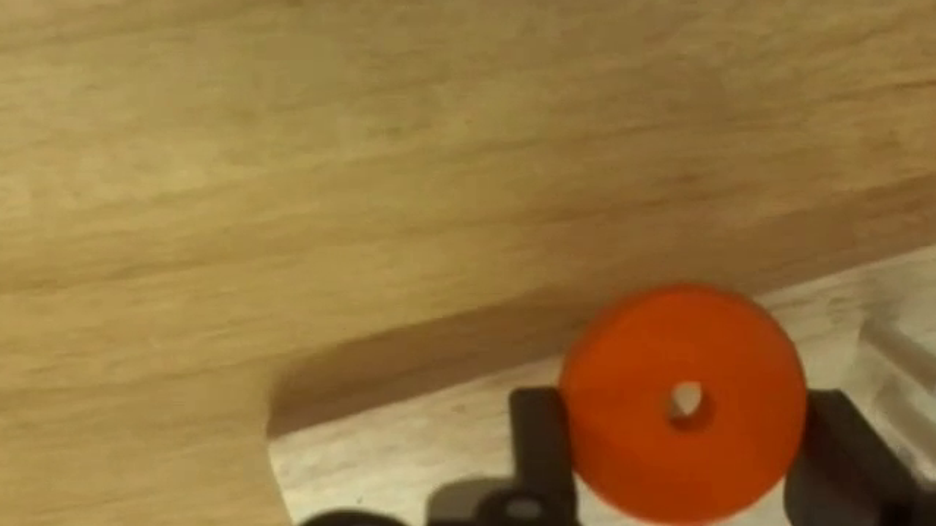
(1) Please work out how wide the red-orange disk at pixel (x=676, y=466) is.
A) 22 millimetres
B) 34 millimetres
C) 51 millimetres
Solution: B
